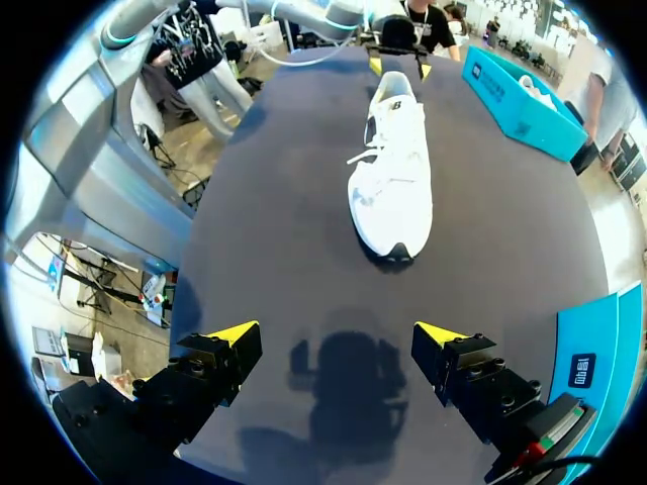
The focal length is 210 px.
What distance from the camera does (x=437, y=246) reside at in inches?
10.38

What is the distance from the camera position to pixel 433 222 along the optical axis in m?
0.276

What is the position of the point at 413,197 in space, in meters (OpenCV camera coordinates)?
(0.083, -0.056, 0.217)

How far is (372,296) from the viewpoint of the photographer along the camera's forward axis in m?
0.249

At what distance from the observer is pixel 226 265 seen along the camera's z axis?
0.279m

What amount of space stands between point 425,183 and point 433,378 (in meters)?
0.209

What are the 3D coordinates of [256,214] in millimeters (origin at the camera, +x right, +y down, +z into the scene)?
(-124, -52, 304)

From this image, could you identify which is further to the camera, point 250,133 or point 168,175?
point 168,175

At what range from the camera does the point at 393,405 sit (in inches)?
7.78

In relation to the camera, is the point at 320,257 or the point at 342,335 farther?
the point at 320,257

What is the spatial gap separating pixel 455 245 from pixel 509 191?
18.3 cm

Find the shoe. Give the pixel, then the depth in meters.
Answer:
(392,172), 0.219 meters

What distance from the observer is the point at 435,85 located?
1.381 ft

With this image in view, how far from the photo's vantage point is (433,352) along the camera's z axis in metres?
0.079

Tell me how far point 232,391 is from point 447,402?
0.298ft

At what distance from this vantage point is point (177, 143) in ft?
5.628

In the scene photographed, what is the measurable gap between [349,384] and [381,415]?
0.199ft

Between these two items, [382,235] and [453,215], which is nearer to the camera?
[382,235]
